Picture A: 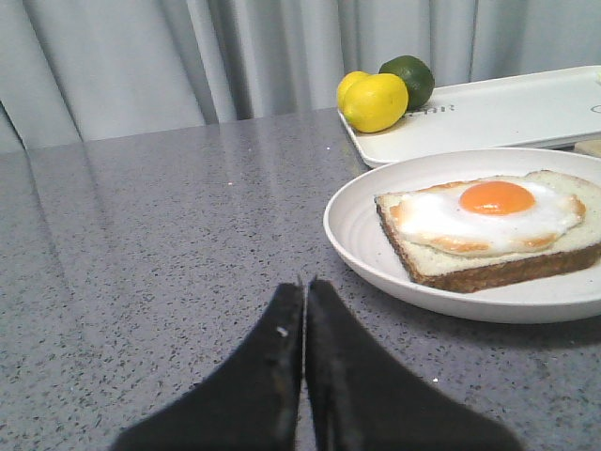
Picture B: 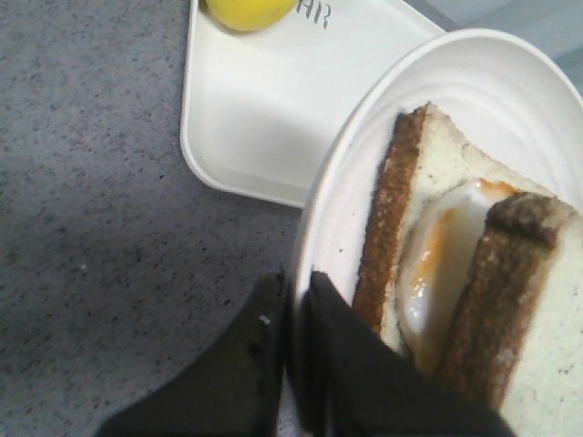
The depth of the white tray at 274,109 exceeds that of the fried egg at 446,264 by 21.7 centimeters.
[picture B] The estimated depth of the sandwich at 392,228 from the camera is 14.5 centimeters.
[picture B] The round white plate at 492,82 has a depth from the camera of 17.9 centimeters.
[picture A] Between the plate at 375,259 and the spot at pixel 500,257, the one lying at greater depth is the plate at 375,259.
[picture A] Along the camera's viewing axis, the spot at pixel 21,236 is 40.7 centimeters out.
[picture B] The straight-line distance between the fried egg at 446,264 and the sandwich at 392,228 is 2.0 centimeters.
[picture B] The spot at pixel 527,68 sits 17.5 centimeters from the camera.
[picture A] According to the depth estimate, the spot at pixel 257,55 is 67.3 centimeters from the camera.
